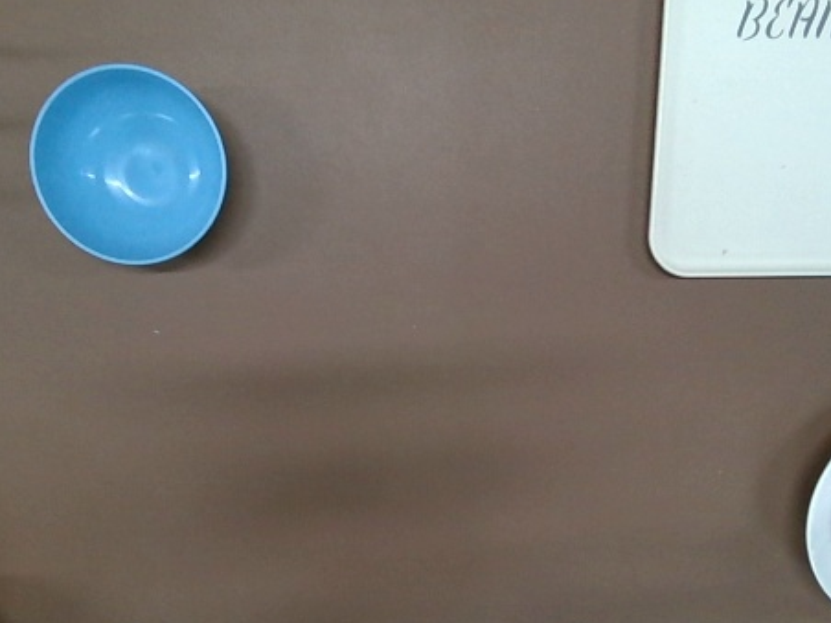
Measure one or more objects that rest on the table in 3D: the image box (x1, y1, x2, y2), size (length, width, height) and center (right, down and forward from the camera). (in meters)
blue bowl: [29, 64, 226, 265]; [0.131, 0.129, 0.047]; [-0.202, -0.104, 0.522] m

